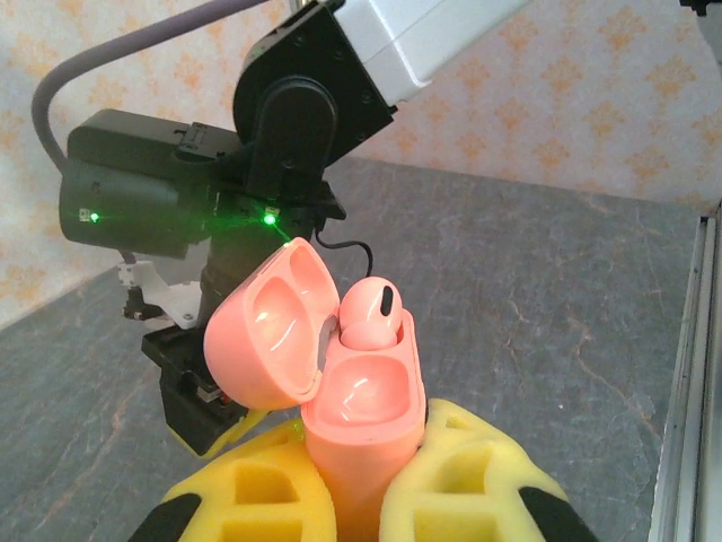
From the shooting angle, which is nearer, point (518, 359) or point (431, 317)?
point (518, 359)

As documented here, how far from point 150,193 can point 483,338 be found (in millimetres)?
353

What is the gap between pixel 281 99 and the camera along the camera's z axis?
0.183m

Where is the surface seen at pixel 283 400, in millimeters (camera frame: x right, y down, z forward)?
(-11, 20, 69)

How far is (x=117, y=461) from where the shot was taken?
385 mm

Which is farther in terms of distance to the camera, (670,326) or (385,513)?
(670,326)

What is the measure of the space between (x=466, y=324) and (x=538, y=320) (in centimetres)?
7.6

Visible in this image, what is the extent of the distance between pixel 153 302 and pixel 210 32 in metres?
0.603

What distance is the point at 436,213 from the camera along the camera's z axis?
68.6 cm

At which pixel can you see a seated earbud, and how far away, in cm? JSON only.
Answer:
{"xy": [366, 316], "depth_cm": 9.9}

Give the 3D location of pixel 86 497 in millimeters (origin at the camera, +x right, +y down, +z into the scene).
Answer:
(-221, 185, 361)

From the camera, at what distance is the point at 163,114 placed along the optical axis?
69.4cm

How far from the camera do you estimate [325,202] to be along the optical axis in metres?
0.231

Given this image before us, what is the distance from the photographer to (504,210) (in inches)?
26.44

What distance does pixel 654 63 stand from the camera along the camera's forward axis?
606 millimetres

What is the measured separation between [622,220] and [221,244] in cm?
58.3

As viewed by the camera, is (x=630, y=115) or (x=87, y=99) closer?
(x=87, y=99)

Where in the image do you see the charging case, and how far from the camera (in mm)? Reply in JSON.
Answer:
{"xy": [363, 443], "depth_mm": 67}

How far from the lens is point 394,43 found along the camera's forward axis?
0.191 m
